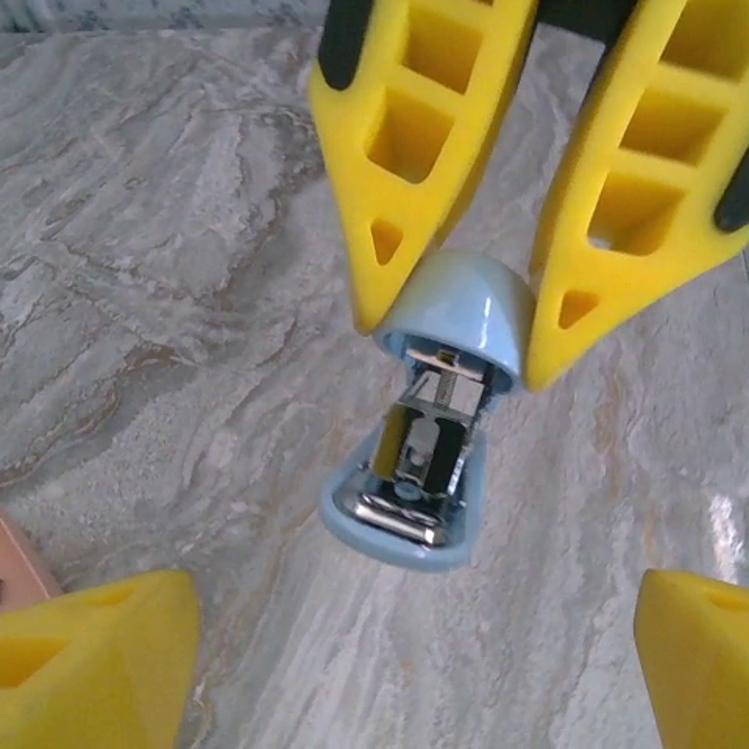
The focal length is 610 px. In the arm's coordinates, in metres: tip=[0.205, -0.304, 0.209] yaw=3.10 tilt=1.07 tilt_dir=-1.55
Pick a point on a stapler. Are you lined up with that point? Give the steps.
Stapler: pixel (415, 496)
Where the gripper would land if it went straight down: (472, 733)
Offset right in the image ≈ 0.000 m
Offset up in the image ≈ 0.017 m
Image right, in the arm's axes = (cos(yaw), sin(yaw)) = (cos(3.10), sin(3.10)) = (-0.999, 0.042)
Image up, in the arm's axes = (-sin(yaw), cos(yaw)) = (-0.042, -0.999)
Move = offset right × image right + offset up × image up = 0.000 × (-0.999, 0.042) + 0.017 × (-0.042, -0.999) = (-0.001, -0.017) m
Target = tip + move = (0.205, -0.304) + (-0.001, -0.017) = (0.204, -0.321) m
Length of the move = √((-0.001)² + (-0.017)²) = 0.017 m
Lined up (within 0.02 m)? 0.017 < 0.02, so yes
